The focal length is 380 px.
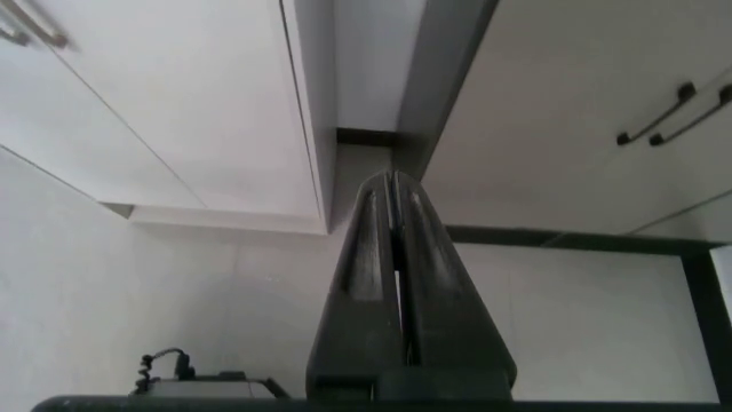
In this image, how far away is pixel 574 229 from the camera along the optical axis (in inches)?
39.13

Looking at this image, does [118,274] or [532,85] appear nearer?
[532,85]

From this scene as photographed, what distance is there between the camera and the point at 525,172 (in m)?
0.72

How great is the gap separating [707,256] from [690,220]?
305 mm

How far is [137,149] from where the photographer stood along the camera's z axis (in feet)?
2.27

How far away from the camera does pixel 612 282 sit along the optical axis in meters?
1.09

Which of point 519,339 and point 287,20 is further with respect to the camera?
point 519,339

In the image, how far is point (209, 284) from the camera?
1.01m

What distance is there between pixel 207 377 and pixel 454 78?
2.906ft

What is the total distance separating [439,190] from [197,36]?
53.6 centimetres

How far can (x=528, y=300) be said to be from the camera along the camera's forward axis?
1.06 meters

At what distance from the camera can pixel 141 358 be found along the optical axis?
3.044 feet

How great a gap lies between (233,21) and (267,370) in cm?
84.2

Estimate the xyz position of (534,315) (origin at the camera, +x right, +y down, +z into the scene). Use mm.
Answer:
(479, 312, 1048)

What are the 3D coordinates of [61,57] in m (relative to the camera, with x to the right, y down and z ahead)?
(-0.380, -0.183, 0.472)

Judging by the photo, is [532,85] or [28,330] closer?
[532,85]

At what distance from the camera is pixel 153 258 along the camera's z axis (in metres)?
1.02

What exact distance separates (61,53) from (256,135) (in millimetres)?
262

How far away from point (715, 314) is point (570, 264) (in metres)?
0.42

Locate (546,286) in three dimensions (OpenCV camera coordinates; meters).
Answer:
(0.524, 0.238, 1.076)

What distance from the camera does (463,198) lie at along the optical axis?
2.769 feet
